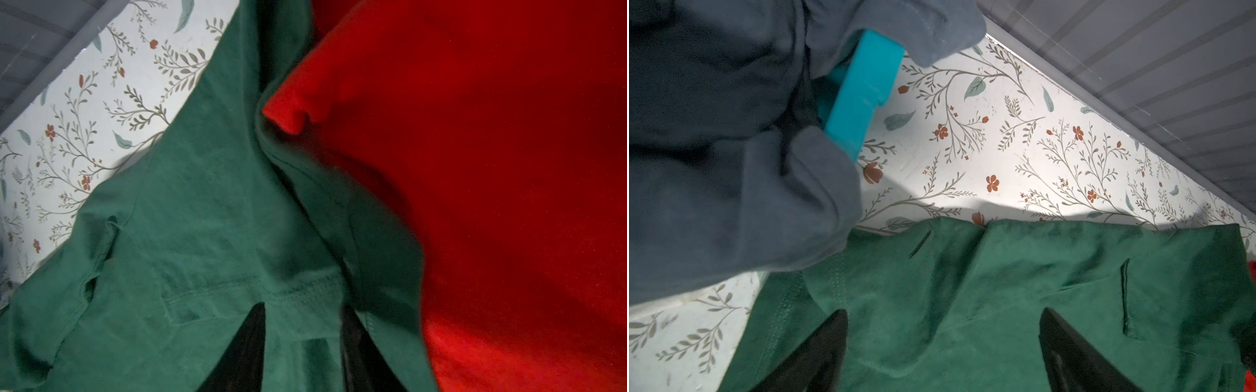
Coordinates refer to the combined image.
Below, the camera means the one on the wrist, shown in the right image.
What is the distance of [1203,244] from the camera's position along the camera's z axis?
335mm

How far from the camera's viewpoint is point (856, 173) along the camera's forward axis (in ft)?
0.252

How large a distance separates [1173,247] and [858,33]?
43.8cm

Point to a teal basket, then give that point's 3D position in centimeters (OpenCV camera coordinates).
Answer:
[863,95], at (-3.0, -3.5, 8.3)

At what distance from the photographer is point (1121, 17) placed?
9.10 inches

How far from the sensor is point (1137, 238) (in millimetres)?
262

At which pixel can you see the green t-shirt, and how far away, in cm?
(1002,287), 20.2 cm

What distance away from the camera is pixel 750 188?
0.062 metres

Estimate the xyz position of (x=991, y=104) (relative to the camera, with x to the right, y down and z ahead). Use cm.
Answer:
(5.1, -9.1, 23.4)

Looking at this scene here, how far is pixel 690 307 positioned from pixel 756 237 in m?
0.139

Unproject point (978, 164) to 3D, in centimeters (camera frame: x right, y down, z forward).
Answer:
(3.6, -3.0, 22.1)

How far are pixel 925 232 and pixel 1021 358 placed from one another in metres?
0.159

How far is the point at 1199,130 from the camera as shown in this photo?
33.2 cm

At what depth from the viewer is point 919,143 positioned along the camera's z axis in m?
0.201

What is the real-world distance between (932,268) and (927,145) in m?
0.102

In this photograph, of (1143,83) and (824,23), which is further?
(1143,83)

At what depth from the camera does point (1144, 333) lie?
0.919ft

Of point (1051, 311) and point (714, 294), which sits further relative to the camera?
point (714, 294)

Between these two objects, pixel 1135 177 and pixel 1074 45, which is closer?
pixel 1074 45
